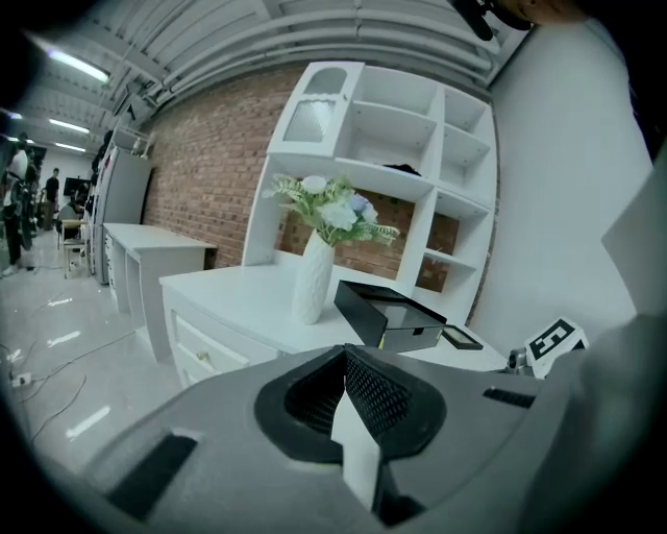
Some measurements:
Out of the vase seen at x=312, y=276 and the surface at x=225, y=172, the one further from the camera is the surface at x=225, y=172.
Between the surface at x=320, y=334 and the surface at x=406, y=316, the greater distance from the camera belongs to the surface at x=406, y=316.
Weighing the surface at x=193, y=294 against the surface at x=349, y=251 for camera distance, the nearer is the surface at x=193, y=294.
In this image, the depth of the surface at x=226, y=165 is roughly 89.4 centimeters.
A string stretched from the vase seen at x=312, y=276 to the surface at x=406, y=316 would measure 23.8 centimeters.
